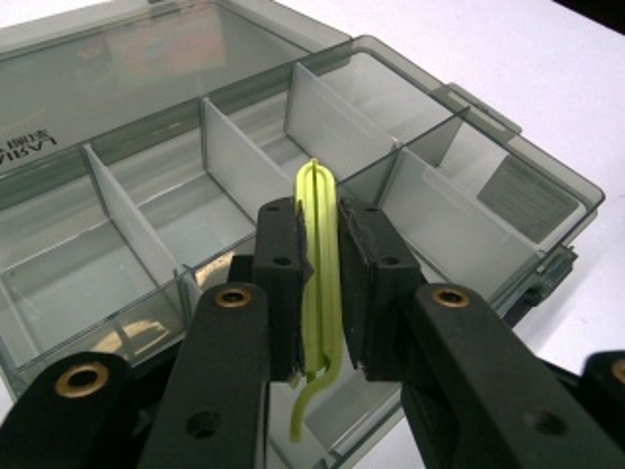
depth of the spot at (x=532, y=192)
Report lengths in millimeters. About 185 mm
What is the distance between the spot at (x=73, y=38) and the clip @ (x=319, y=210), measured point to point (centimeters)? About 22.7 cm
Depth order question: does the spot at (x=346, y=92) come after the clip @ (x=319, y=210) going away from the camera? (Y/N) Y
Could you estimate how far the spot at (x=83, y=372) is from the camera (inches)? About 2.3 in
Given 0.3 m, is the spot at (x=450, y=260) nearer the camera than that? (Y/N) Y
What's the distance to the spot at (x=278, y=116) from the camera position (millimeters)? About 216 mm
